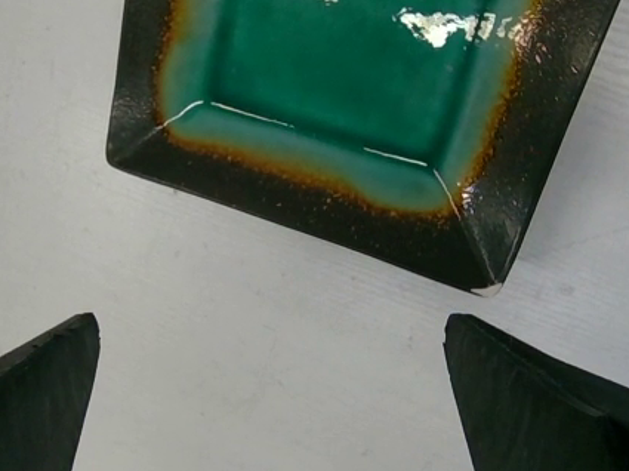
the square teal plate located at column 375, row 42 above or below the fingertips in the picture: above
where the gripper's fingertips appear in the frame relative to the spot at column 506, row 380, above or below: above
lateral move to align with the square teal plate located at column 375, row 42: 1.8in right
